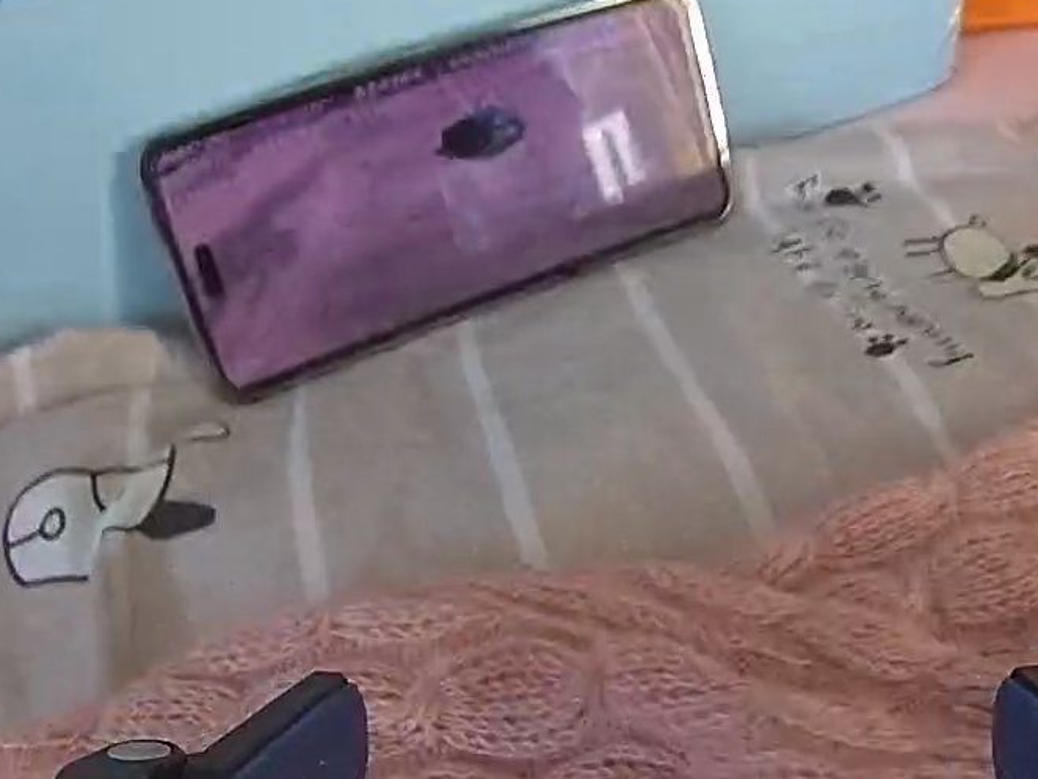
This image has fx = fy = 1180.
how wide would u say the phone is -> 7.0cm
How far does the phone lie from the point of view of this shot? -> 29.8cm
